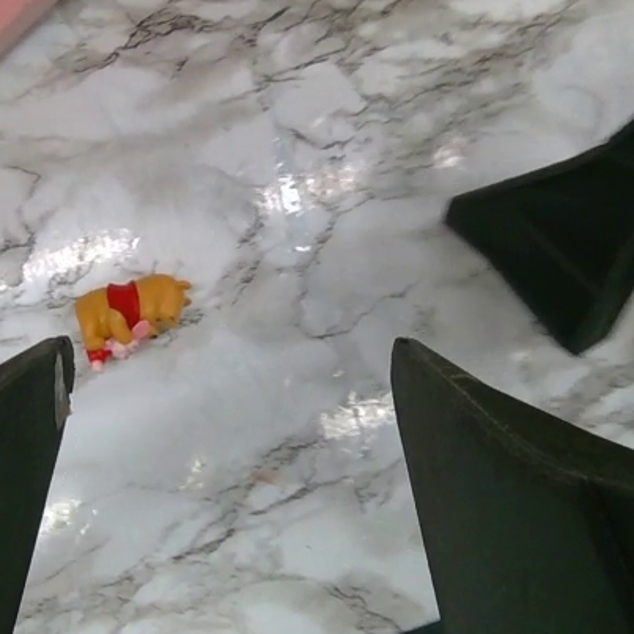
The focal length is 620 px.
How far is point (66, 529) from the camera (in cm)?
27.3
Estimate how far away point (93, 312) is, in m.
0.25
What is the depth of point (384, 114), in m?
0.30
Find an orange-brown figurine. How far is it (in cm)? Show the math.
Location: (117, 313)
Edge pixels: (84, 337), (184, 281)
Span in the image = sqrt((184 - 84)^2 + (337 - 281)^2) = 115 px
True span ≈ 4.7 cm
Distance from the camera = focal length * true span / span in the image = 620 * 4.7 / 115 = 25.3 cm
